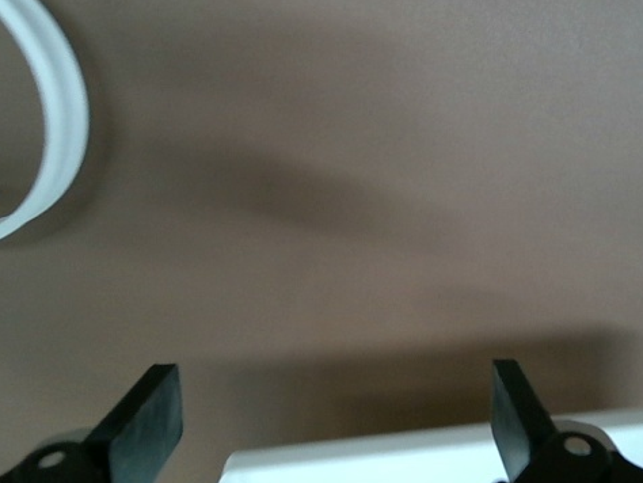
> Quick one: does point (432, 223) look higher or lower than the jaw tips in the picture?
higher
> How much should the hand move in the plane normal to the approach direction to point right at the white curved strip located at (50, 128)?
left 14.7cm and up 7.6cm
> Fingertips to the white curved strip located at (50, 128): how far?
roughly 19.3cm
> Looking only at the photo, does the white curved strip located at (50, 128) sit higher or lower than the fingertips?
higher
